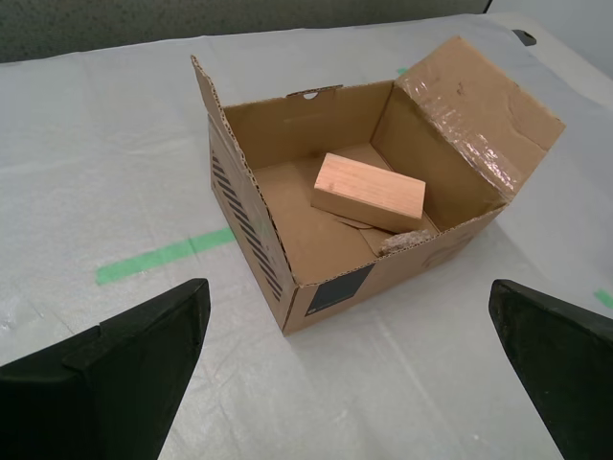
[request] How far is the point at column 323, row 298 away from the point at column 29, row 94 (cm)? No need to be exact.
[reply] Roughly 46 centimetres in a straight line.
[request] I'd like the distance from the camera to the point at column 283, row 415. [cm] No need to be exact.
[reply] Roughly 32 centimetres from the viewpoint.
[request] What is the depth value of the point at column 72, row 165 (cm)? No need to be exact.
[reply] Somewhere near 42 centimetres.
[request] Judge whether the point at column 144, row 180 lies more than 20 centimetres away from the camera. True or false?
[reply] true
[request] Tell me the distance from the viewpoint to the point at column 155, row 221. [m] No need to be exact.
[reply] Roughly 0.40 metres.
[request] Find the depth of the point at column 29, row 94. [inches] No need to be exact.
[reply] Roughly 19 inches.
